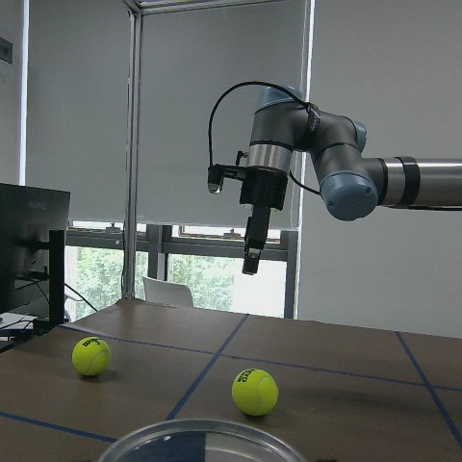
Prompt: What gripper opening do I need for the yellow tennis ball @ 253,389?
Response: 0.068 meters

